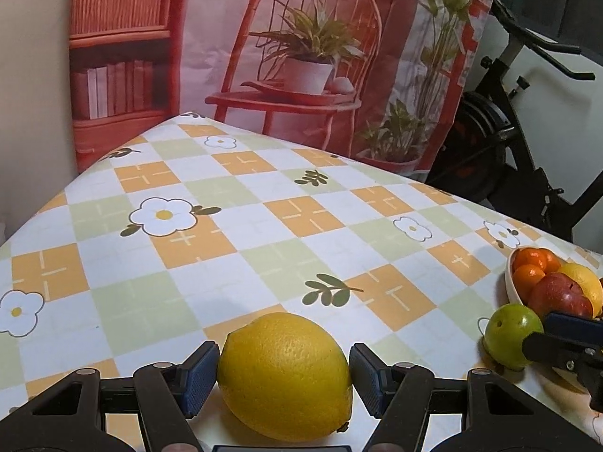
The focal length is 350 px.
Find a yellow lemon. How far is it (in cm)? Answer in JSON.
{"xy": [285, 376], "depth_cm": 12.4}
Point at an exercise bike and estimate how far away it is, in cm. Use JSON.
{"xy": [528, 192], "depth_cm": 105.3}
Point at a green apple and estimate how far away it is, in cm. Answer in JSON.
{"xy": [513, 341], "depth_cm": 19.8}
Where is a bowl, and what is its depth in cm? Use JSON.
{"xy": [510, 285], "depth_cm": 25.9}
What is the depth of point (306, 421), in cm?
12.3
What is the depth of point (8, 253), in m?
0.207
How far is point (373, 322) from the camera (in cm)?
23.1
